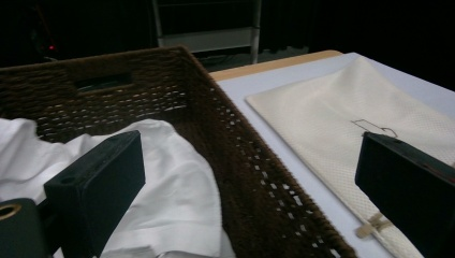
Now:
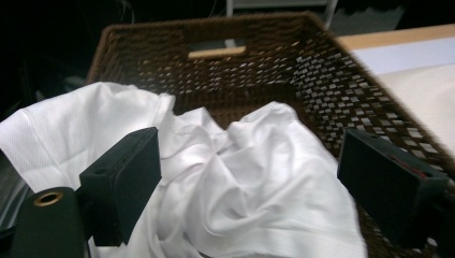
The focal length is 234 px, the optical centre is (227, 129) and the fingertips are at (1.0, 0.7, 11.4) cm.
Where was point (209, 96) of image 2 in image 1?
[110, 128]
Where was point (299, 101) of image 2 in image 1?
[194, 121]
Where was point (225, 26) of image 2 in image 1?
[107, 62]
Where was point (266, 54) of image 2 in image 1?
[155, 83]
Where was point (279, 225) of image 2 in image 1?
[147, 224]
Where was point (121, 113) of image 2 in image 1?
out of view
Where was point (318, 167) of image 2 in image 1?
[188, 167]
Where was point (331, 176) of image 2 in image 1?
[201, 174]
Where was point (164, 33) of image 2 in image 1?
[45, 73]
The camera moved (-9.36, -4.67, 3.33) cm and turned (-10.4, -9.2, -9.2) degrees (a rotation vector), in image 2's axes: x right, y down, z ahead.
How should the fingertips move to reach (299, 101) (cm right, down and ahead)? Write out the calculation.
Match in image 1: (194, 121)
Lens distortion: small
With the camera's turn undone = (194, 121) rotated by (10.4, 9.2, 9.2) degrees = (237, 76)
Shift in x = 237 - 299 = -62 px
Pixels from centre = 237 - 227 = 10 px
Depth = (focal length * move right - pixels from centre * move ahead) / shift = (234 * (-9.36) - 10 * 3.33) / (-62) = (-2190.24 - 33.3) / (-62) = -2223.54 / (-62) = 35.9 cm
Right of the camera = (x - centre x) * depth / focal length = (299 - 227) * 35.9 / 234 = 11.0 cm
Down from the camera = (y - centre y) * depth / focal length = (101 - 129) * 35.9 / 234 = -4.3 cm
Offset = (right, down, depth) - fingertips = (11.0, -4.3, 35.9) - (1.0, 0.7, 11.4) = (10.0, -5.0, 24.5) cm
Between the fingers? no
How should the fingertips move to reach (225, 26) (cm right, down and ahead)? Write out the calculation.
Match in image 1: (107, 62)
Lens distortion: small
With the camera's turn undone = (107, 62) rotated by (10.4, 9.2, 9.2) degrees = (159, 3)
Shift in x = 159 - 225 = -66 px
Pixels from centre = 159 - 227 = -68 px
Depth = (focal length * move right - pixels from centre * move ahead) / shift = (234 * (-9.36) - (-68) * 3.33) / (-66) = (-2190.24 - (-226.44)) / (-66) = -1963.8 / (-66) = 29.8 cm
Right of the camera = (x - centre x) * depth / focal length = (225 - 227) * 29.8 / 234 = -0.3 cm
Down from the camera = (y - centre y) * depth / focal length = (26 - 129) * 29.8 / 234 = -13.1 cm
Offset = (right, down, depth) - fingertips = (-0.3, -13.1, 29.8) - (1.0, 0.7, 11.4) = (-1.3, -13.8, 18.4) cm
Between the fingers? no
